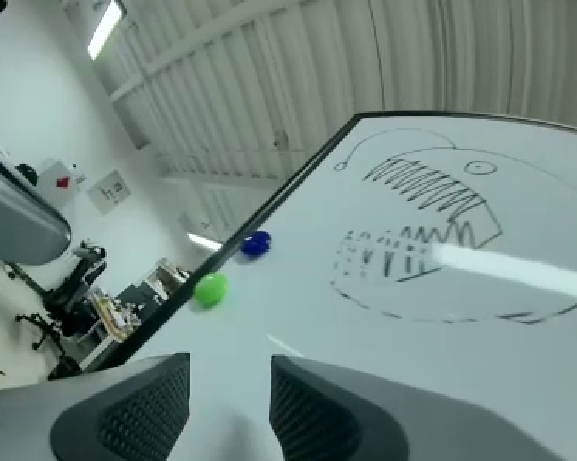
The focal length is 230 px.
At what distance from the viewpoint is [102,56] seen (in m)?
2.185

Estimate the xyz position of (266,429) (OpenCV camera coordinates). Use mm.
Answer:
(-6, 102, 98)

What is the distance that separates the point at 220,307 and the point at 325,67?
5.640 ft

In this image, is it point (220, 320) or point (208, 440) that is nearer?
point (208, 440)

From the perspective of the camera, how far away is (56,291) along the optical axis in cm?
150.3

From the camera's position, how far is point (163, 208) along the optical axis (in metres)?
3.329

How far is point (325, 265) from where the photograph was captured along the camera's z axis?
0.582ft

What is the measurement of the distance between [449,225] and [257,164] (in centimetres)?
237.5

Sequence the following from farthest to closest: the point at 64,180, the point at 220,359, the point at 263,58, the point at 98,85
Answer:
the point at 98,85 → the point at 64,180 → the point at 263,58 → the point at 220,359

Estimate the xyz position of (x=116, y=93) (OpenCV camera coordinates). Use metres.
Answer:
(-2.281, -1.994, 2.466)

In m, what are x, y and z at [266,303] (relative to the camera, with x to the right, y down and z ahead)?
(-0.014, 0.053, 0.162)

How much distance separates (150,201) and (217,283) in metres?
3.641

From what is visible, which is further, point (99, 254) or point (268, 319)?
point (99, 254)

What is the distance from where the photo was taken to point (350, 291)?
0.507 feet

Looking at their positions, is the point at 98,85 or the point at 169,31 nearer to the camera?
the point at 169,31

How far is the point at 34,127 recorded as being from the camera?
178.5cm

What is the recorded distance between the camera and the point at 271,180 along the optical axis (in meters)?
2.441

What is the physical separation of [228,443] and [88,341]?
128.55 inches

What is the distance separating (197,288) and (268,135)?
2099 millimetres

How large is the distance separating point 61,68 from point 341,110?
3.654m

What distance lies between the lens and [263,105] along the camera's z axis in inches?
73.34

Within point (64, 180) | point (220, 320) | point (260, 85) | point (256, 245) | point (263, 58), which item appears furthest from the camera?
point (64, 180)

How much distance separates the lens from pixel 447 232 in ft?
0.559
